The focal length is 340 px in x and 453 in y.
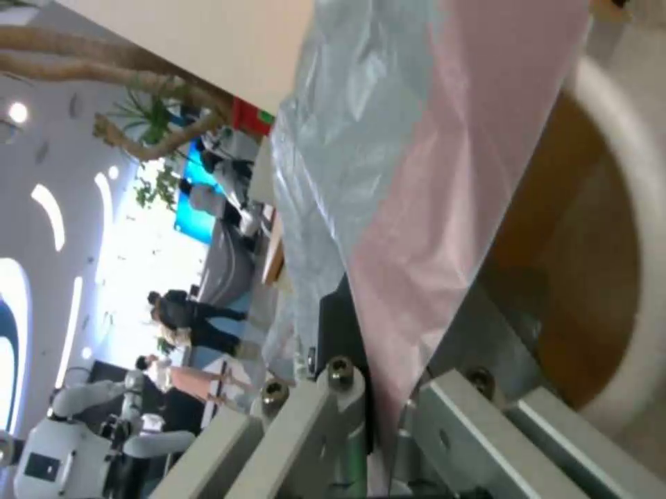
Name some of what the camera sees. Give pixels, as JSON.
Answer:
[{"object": "pink rim band", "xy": [444, 195]}, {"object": "trash can", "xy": [624, 228]}]

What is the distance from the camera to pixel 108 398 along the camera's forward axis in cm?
177.6

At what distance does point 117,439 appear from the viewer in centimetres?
159.8
